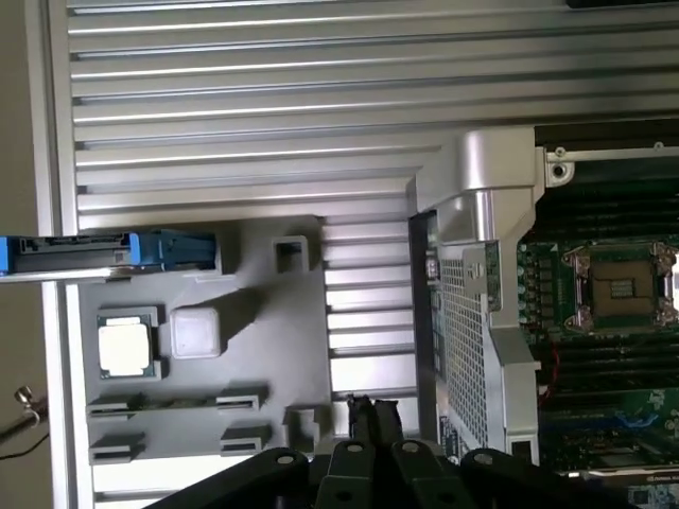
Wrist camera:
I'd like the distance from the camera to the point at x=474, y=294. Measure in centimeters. 23.7 centimeters
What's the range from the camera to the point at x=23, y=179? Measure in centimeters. 37.5 centimeters
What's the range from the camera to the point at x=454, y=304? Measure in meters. 0.282 meters
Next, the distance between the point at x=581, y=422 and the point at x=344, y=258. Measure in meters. 0.247 meters
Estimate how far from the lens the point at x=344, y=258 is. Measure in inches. 14.6 inches
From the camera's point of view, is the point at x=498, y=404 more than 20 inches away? No
